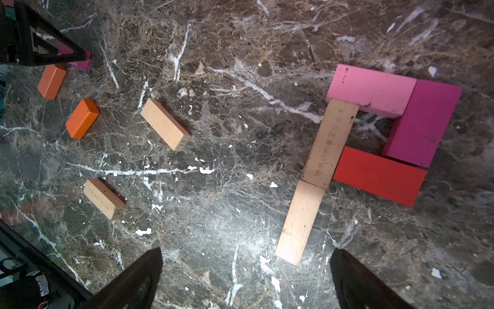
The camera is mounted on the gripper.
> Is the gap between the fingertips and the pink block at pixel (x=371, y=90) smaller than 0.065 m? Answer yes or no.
No
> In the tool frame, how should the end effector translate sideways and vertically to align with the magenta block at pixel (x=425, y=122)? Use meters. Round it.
right 0.14, then up 0.05
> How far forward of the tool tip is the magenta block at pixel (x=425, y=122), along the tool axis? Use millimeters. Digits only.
71
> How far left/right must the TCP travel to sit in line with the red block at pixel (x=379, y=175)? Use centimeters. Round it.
right 11
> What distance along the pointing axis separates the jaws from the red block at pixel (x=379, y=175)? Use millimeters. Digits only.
62
